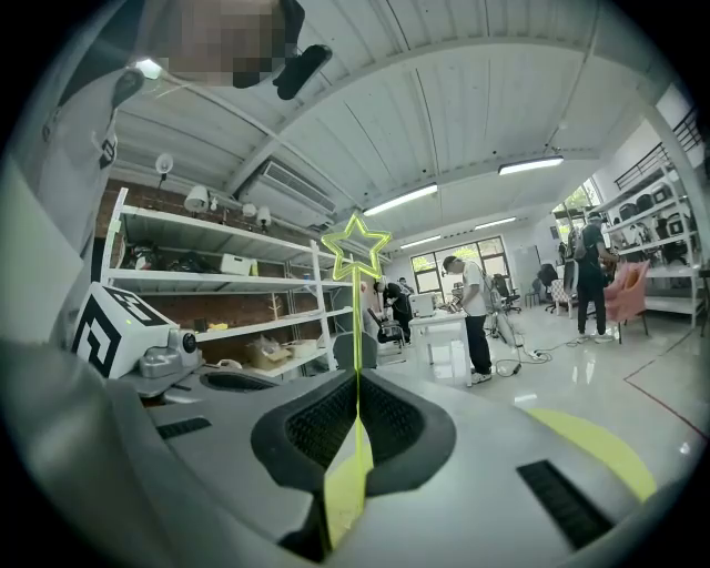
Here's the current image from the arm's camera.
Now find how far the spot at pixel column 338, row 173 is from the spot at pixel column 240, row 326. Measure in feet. Close to 8.1ft.
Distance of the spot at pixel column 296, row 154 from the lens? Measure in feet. Somewhere near 5.1ft.
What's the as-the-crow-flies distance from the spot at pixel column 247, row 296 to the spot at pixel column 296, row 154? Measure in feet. The distance is about 5.9ft.
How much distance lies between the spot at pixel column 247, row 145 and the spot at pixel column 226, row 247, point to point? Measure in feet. They're about 3.9ft apart.
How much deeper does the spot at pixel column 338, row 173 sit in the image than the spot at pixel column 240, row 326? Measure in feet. My estimate is 1.5ft.
